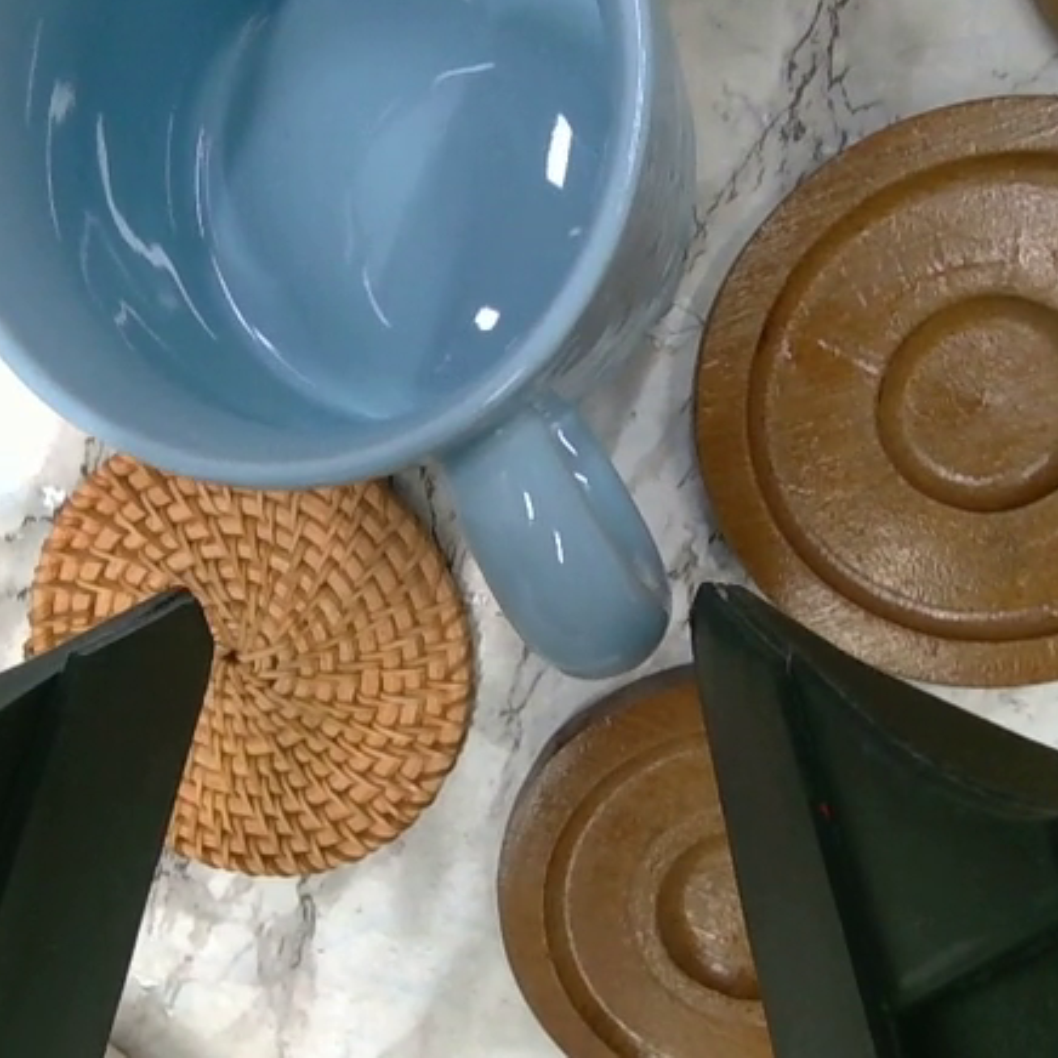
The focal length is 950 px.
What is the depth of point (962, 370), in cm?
17.9
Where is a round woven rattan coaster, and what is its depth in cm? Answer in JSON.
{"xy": [336, 704], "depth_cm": 21.3}
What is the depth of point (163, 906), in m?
0.237
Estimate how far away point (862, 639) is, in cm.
18.6
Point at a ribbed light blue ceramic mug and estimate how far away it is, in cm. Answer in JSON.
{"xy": [304, 185], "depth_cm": 18.7}
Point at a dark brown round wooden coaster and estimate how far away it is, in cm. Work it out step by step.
Pixel: (979, 404)
Edges: (979, 103), (979, 685)
Size in the image = 685 - 103 = 582 px
Actual size ≈ 10.8 cm
Distance = focal length · actual size / size in the image = 950 · 10.8 / 582 = 17.6 cm
